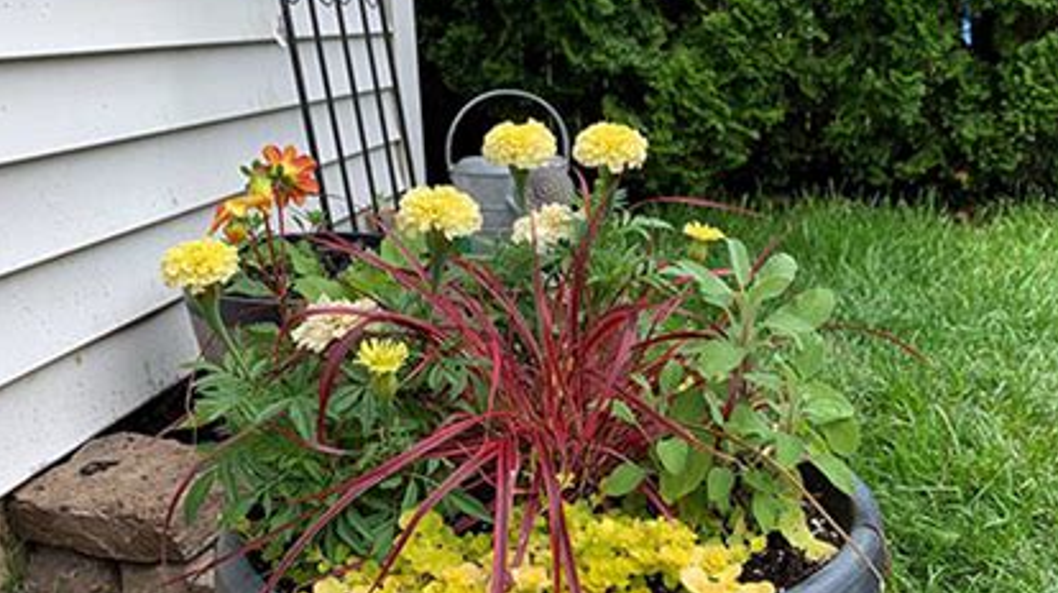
Can you tell how far the galvanized watering can is from the camera, in m? Answer: 2.86 m
Camera-to-point at [877, 149] range, in m? Answer: 3.41 m
What's the depth to the point at [75, 172], in m? Answer: 1.93 m
If I'm looking through this camera, how far away is the point at [757, 400], in m? Answer: 1.26 m
Tell me the distance from the viewpoint to the point at [361, 328]. Give it in m. Answer: 1.27 m
